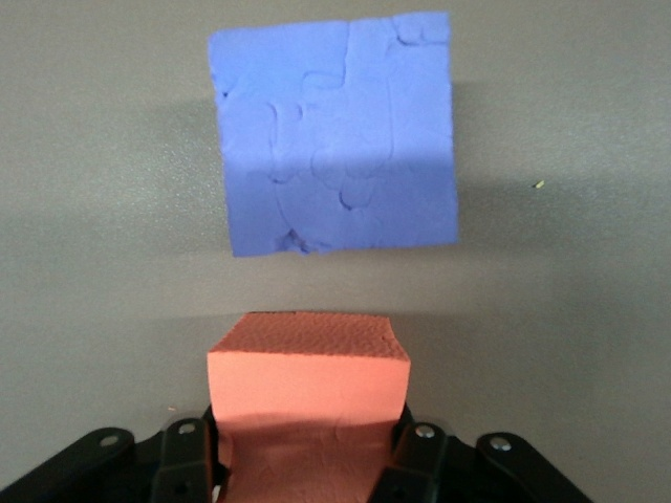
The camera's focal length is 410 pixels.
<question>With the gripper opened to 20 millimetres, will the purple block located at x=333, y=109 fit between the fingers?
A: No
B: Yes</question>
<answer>A: No</answer>
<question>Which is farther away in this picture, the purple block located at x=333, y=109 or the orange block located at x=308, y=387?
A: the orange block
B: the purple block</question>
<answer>A: the orange block</answer>
